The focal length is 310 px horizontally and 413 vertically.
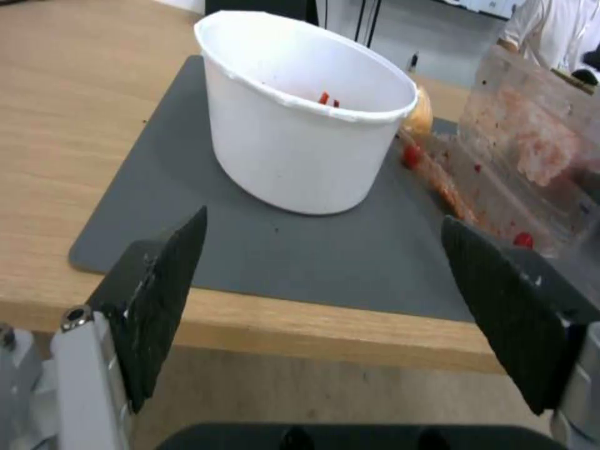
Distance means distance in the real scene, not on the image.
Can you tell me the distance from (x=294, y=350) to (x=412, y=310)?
10.3 centimetres

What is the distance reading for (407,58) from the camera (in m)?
2.961

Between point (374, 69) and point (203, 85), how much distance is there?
24.7 cm

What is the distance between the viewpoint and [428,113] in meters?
0.465

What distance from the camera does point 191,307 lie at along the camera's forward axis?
20.9 cm

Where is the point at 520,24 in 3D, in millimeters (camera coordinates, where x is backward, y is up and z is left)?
(-1808, 912, -1325)

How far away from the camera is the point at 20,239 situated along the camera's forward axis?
0.214m

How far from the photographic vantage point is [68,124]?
31.3 centimetres

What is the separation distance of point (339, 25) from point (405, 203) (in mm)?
2772

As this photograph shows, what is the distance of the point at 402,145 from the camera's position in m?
0.459

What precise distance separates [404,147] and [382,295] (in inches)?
9.09

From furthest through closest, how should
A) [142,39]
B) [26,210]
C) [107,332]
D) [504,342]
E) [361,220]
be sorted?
[142,39], [361,220], [26,210], [504,342], [107,332]

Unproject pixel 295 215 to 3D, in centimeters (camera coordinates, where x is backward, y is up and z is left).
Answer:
(-29.8, 0.8, 0.4)

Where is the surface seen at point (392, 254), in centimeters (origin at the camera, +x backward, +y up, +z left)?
(-29.5, -2.0, -9.1)

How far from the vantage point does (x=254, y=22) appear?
1.210 ft

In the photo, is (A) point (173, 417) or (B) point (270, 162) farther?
(A) point (173, 417)

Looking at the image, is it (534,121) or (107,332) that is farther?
(534,121)

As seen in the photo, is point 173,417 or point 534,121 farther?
point 173,417

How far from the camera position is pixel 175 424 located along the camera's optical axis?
2.904ft

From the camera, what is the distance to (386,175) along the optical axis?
39.5cm

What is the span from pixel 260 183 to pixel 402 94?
16.8cm

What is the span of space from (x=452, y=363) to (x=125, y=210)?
0.283m

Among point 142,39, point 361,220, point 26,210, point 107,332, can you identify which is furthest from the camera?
point 142,39
